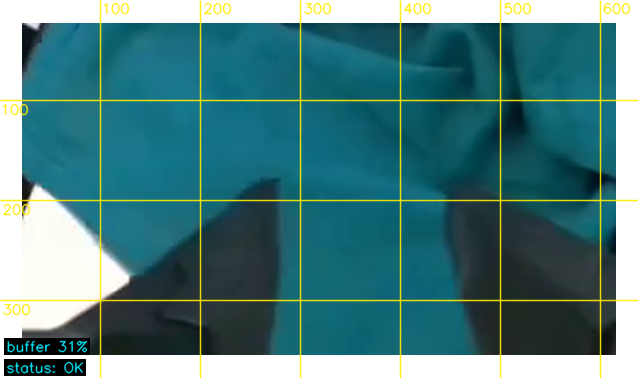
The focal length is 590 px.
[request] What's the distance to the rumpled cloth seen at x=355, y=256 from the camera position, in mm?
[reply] 191 mm
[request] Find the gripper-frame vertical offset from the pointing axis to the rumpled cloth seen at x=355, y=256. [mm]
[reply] down by 56 mm
